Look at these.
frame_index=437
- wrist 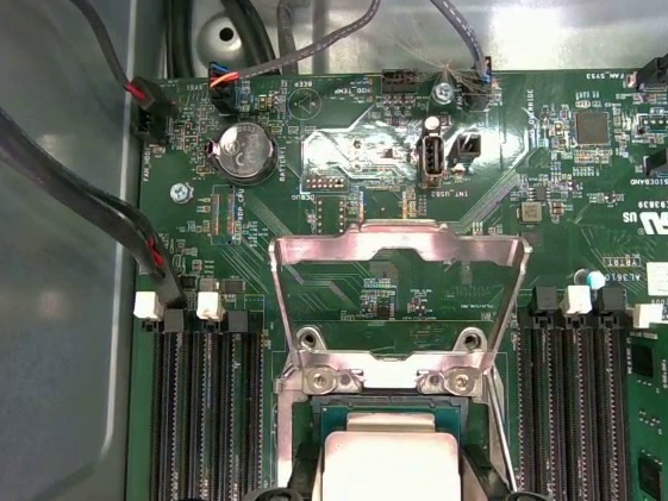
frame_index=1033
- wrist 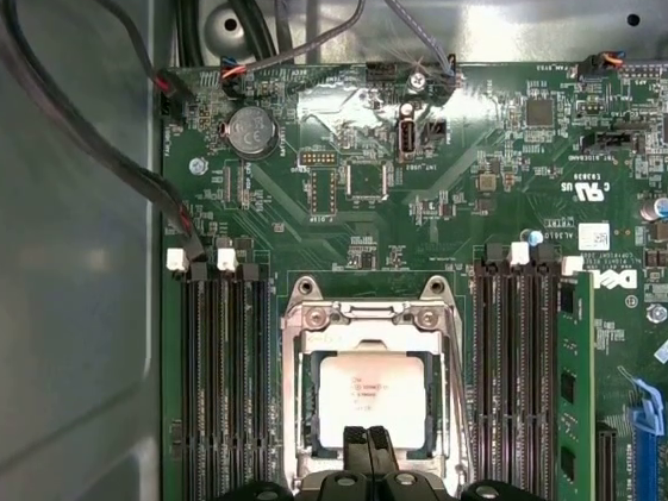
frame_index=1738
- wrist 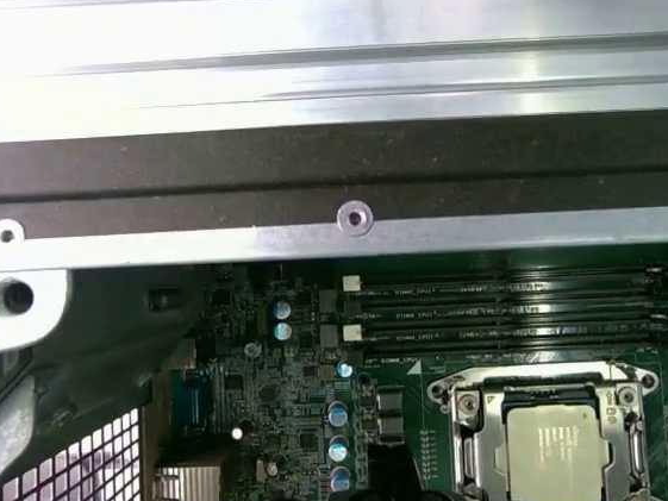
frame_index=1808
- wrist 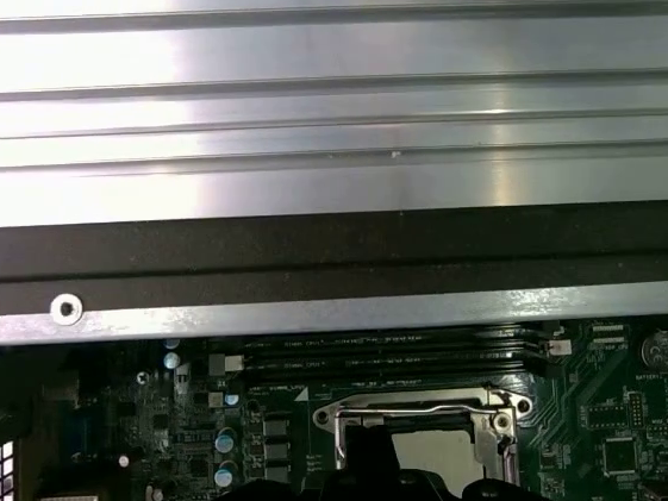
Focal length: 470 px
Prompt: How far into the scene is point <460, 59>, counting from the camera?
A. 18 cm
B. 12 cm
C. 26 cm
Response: C

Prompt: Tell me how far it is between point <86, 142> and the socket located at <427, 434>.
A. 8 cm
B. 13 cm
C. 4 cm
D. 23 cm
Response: D

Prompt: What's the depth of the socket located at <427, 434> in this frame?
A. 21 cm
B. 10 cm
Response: A

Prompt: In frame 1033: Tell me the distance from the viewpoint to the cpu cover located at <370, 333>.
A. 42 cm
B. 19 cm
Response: B

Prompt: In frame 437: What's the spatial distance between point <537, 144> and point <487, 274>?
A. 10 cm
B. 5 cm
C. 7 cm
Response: B

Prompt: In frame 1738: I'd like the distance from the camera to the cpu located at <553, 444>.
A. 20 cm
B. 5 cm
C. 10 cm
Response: A

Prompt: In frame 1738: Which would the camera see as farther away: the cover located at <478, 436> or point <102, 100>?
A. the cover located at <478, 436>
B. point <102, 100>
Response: B

